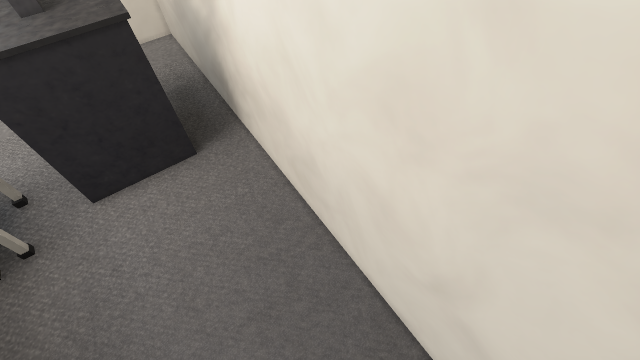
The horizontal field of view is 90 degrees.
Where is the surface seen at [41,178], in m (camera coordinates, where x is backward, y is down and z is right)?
(-2.193, -0.010, -1.892)

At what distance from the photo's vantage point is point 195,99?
2.630 m

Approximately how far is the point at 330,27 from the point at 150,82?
4.326 feet

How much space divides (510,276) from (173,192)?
1.918m

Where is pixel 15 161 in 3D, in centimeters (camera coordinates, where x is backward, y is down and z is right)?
(-230.2, -13.2, -217.1)

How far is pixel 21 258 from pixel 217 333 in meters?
1.251

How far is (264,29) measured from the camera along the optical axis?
1.232m

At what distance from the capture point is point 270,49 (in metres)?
1.278

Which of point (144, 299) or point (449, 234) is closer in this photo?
point (449, 234)

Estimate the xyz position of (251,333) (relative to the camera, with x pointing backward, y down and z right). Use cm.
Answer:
(-153.7, 73.1, -32.6)

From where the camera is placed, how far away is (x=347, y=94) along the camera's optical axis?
0.949 meters

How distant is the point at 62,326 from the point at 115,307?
0.251 meters

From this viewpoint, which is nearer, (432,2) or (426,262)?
(432,2)

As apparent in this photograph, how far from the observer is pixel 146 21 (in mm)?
3099

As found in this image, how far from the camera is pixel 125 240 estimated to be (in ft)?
6.145

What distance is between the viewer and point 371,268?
1.541 metres

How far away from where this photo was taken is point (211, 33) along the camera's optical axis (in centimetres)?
193.2

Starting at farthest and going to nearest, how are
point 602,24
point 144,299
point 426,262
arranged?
1. point 144,299
2. point 426,262
3. point 602,24

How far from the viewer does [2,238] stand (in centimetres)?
167.4

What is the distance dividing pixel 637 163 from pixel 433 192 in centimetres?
42.8

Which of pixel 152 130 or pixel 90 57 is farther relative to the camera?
pixel 152 130

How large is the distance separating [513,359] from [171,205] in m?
1.866

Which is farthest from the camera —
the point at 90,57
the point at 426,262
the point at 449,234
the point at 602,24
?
the point at 90,57
